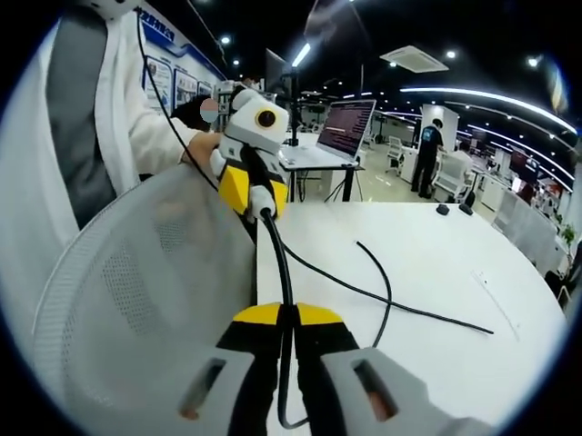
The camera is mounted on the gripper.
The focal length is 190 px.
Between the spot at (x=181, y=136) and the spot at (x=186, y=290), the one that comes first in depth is the spot at (x=186, y=290).
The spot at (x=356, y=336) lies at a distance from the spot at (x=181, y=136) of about 441 millimeters.
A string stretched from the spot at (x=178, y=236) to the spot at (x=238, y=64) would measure 4781 millimeters.
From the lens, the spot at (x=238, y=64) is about 3234 millimeters away.
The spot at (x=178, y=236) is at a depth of 227 millimeters.
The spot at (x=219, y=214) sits 346 millimeters from the camera.
